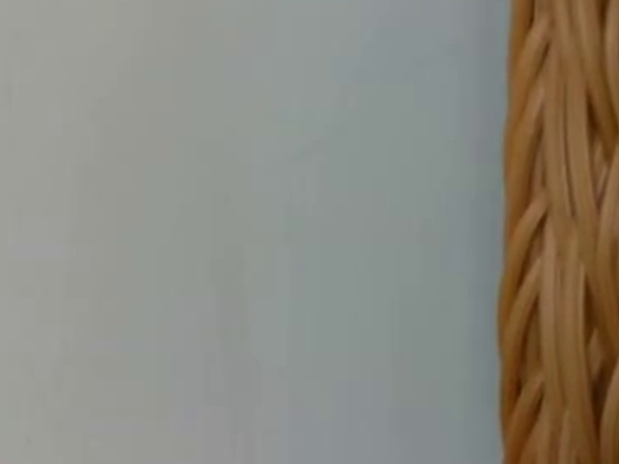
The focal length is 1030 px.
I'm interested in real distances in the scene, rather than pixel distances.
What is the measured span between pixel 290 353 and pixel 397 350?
0.111ft

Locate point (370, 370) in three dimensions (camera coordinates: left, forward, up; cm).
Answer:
(-1.7, 27.9, -3.8)

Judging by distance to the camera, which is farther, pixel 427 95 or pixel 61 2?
pixel 427 95

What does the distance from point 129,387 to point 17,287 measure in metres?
0.035

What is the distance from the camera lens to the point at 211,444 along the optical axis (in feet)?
0.831

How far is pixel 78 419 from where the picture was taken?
0.774 feet

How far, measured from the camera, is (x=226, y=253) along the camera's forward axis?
0.849 ft

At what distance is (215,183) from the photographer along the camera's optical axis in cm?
25.8

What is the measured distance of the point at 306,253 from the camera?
0.271 metres

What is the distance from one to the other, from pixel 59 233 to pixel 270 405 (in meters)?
0.069

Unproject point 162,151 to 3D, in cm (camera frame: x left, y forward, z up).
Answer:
(3.5, 25.2, 1.9)

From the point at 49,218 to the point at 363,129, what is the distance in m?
0.091

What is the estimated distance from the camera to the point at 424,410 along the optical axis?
0.288 meters

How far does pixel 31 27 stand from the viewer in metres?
0.237

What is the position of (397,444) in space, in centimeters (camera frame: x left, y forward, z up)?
(-2.4, 28.2, -5.9)

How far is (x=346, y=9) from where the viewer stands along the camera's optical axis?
283mm

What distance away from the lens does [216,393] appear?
25.5 cm

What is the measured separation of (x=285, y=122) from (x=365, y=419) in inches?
3.23

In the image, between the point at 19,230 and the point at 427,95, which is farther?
the point at 427,95

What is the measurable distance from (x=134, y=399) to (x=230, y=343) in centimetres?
2.9
